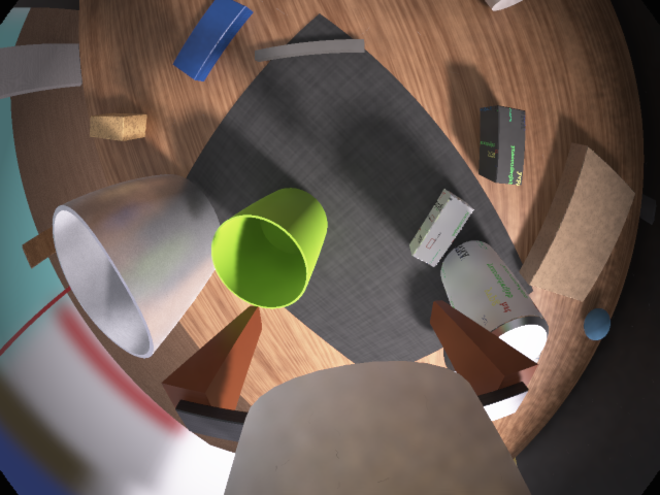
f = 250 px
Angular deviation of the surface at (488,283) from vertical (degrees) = 0 degrees
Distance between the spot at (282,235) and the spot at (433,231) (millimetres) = 149 millimetres
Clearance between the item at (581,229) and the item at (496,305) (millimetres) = 37 millimetres
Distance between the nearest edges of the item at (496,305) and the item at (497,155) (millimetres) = 65 millimetres
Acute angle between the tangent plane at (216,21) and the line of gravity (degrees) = 90 degrees
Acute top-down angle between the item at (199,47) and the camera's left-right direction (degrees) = 49 degrees
